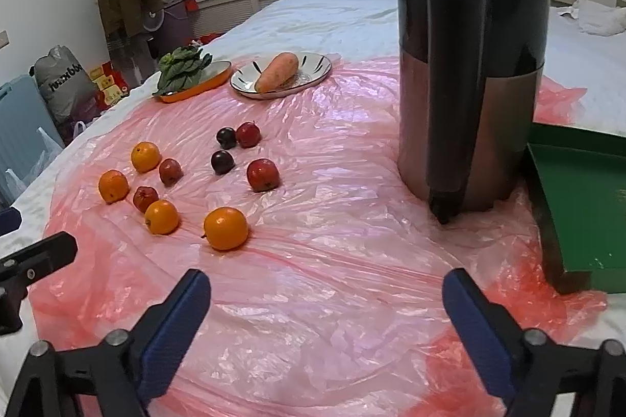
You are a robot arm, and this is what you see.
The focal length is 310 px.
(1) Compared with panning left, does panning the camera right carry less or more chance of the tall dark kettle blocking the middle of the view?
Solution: more
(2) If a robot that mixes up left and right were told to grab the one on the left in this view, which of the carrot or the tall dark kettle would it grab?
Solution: the tall dark kettle
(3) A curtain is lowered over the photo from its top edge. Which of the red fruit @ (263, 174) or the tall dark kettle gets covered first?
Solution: the tall dark kettle
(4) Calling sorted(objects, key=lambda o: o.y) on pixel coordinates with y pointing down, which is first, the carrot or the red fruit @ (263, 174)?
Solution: the carrot
